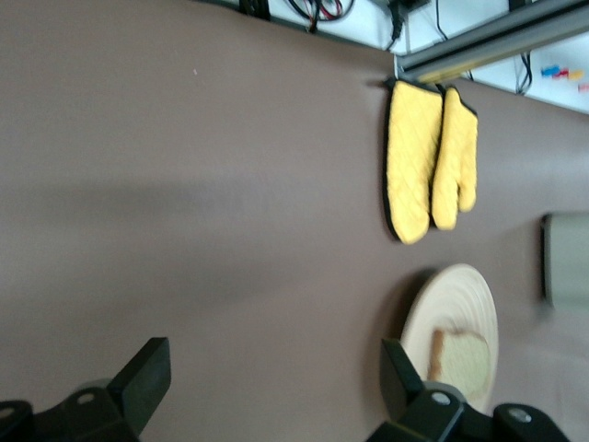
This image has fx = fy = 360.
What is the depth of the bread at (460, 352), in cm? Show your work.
Physical size ≈ 9.4 cm
Endpoints: (457, 387), (463, 332)
Size in the image = √((463 - 457)² + (387 - 332)²) = 55 px
Depth = focal length × physical size / size in the image = 360 × 9.4 / 55 = 61.5 cm
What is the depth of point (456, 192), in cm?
58.0
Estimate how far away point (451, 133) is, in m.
0.561
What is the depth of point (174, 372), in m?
0.325
